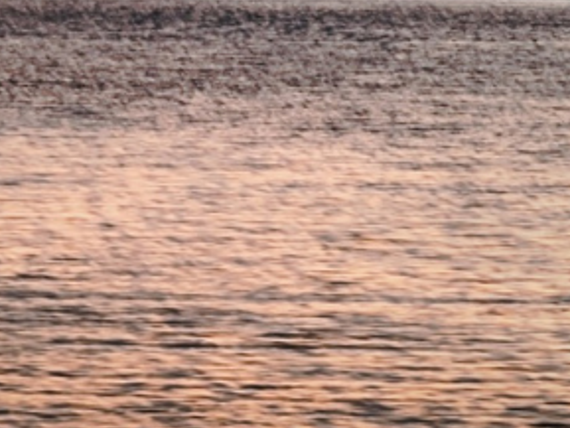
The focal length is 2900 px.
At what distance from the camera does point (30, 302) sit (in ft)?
57.9

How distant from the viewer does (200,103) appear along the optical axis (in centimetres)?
5348

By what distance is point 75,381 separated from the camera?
13830 mm

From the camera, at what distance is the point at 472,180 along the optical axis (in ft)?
101

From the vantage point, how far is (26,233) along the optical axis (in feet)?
75.6

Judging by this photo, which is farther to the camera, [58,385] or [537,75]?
[537,75]

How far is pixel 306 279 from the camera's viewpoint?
19.1m

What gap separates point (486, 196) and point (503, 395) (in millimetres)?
14776

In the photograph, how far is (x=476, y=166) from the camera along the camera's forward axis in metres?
33.6

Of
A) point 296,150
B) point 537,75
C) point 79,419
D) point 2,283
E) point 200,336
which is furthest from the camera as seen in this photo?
point 537,75

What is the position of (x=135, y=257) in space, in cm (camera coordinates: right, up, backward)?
(-108, -31, -2088)

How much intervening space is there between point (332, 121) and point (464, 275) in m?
27.0

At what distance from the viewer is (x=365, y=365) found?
14501 mm

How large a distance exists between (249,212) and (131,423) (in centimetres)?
1332

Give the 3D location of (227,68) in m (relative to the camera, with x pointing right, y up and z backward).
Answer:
(-1.55, 3.95, -78.42)

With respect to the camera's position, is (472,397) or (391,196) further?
(391,196)

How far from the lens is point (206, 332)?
15.9 m

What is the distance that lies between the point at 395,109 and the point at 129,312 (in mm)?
35192

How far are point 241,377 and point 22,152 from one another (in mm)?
22617

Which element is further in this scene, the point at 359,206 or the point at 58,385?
the point at 359,206

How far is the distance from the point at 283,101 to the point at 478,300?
37.3 m

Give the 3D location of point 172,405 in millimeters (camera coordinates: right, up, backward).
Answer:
(-504, -857, -12978)

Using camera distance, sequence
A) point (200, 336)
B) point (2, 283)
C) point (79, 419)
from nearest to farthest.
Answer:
point (79, 419)
point (200, 336)
point (2, 283)
